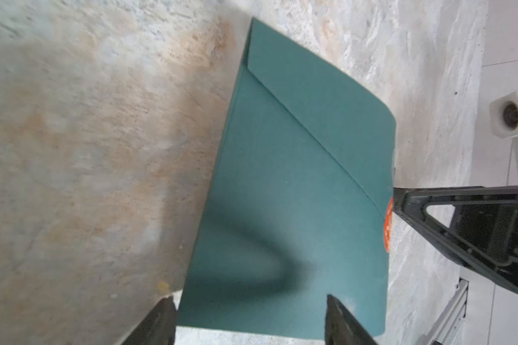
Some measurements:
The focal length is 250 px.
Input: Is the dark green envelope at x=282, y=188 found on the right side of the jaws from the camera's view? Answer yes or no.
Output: yes
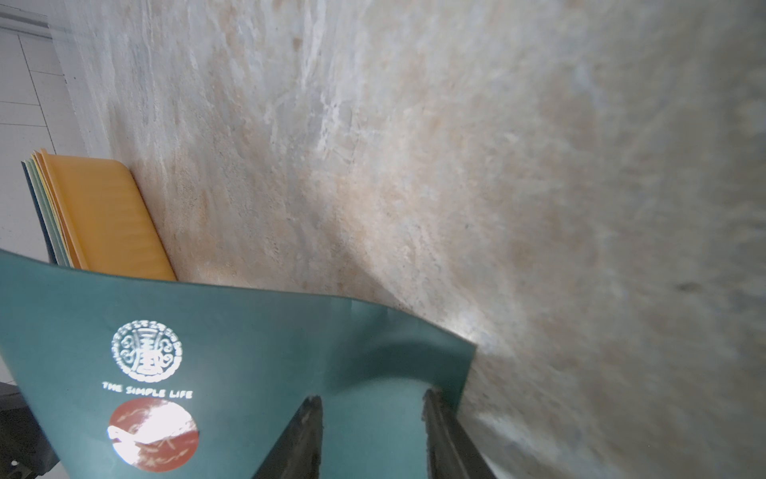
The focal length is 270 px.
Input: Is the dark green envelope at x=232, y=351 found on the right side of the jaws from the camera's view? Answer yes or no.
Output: no
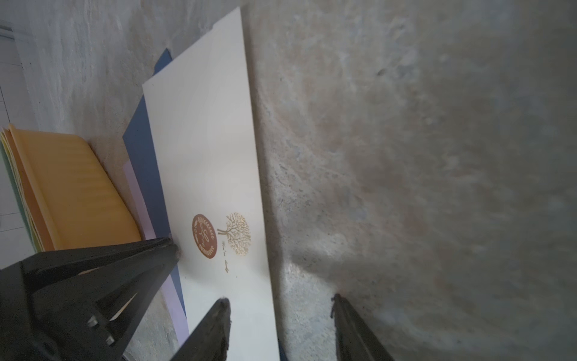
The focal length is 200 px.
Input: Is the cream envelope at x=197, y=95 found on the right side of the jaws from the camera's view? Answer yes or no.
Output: no
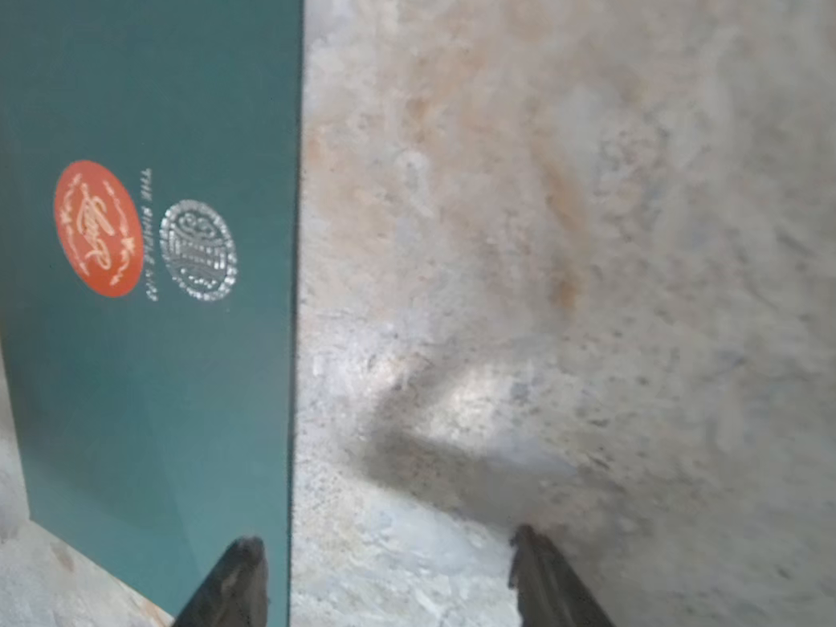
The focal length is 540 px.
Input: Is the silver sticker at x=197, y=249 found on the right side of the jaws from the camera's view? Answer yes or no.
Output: no
